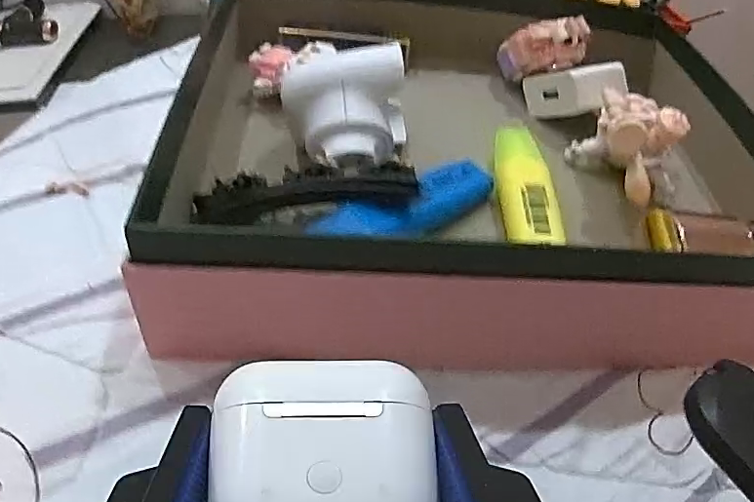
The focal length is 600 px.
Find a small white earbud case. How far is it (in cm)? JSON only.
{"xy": [322, 450], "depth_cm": 10.0}
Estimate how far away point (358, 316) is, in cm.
18.6
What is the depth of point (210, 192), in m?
0.261
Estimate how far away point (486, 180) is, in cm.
25.5
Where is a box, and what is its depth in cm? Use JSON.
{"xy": [457, 296], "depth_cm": 17.8}
